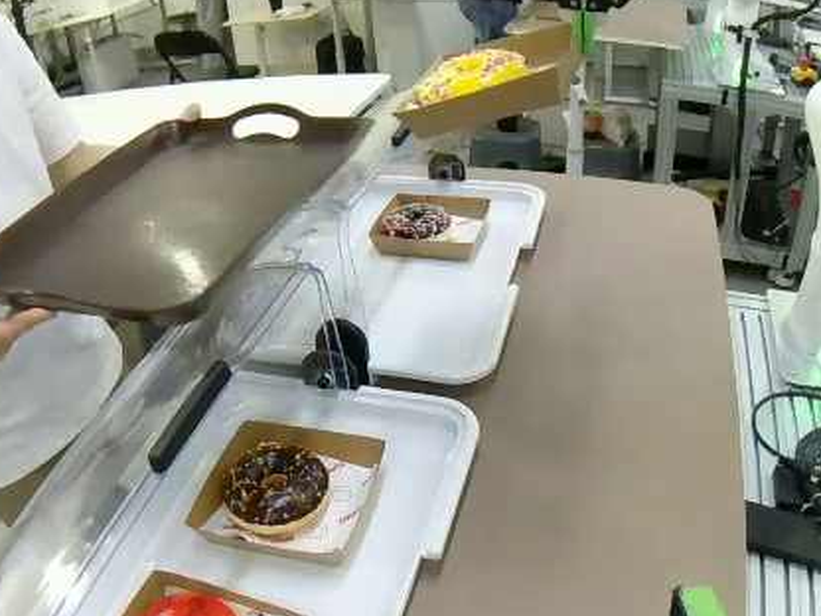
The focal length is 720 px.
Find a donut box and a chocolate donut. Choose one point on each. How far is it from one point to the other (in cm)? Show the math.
Donut box: at (466, 212), depth ~ 101.3 cm
Chocolate donut: at (415, 222), depth ~ 95.1 cm
Offset across the image ~ 8.3 cm
Depth offset = 101.3 - 95.1 = 6.2 cm
Straight-line distance = sqrt(offset across the image**2 + depth offset**2) = sqrt(8.3**2 + 6.2**2) = 10.4 cm
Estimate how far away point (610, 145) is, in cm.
234.2
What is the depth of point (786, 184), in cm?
237.0
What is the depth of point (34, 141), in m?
0.682
